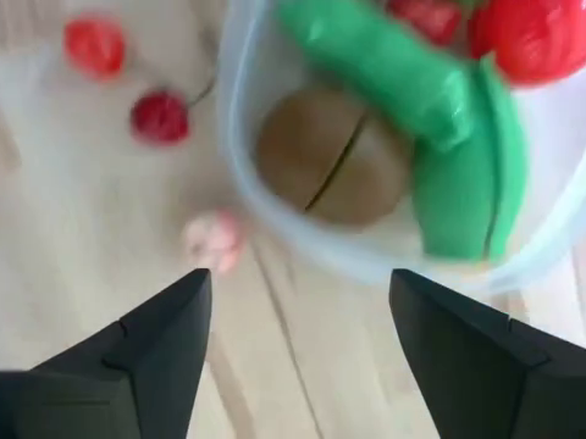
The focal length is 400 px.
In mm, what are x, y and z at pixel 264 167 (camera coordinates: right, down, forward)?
(-12, -21, 159)

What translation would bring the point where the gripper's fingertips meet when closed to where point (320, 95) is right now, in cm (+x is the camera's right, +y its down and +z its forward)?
(0.5, -6.7, 4.6)

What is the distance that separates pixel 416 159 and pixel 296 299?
9.5 centimetres

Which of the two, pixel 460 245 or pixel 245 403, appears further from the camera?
pixel 245 403

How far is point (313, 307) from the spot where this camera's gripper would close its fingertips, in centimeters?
10.7

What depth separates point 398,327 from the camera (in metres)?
0.103

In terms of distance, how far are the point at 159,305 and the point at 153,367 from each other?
18mm

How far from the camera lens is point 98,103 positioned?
0.573 feet

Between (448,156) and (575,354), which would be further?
(448,156)

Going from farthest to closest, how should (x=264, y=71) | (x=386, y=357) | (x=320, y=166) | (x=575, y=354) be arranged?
(x=386, y=357) → (x=264, y=71) → (x=320, y=166) → (x=575, y=354)

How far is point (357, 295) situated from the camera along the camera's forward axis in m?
0.216

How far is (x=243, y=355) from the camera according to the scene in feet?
0.685

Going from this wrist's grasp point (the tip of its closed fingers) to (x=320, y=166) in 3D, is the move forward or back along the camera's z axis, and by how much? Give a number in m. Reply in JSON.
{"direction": "forward", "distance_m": 0.040}

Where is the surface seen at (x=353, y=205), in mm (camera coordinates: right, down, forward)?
(23, -5, 156)

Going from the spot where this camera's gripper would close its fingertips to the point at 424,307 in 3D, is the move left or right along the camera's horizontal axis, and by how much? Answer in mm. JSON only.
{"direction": "right", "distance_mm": 24}

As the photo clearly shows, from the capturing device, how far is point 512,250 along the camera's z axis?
0.752ft

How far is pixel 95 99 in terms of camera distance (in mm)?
174

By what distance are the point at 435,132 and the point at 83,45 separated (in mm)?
142

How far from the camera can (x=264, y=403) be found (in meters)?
0.214

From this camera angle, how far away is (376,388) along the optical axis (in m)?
0.227

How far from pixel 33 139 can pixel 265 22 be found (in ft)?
0.386

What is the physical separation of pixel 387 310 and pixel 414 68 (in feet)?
0.422

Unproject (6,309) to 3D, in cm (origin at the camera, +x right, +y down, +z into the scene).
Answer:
(-13.5, 4.2, 17.9)

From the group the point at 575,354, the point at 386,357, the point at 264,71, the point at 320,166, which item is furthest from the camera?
the point at 386,357

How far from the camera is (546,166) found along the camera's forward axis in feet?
0.736

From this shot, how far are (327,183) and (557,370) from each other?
0.102 metres

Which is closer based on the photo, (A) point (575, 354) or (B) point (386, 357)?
(A) point (575, 354)
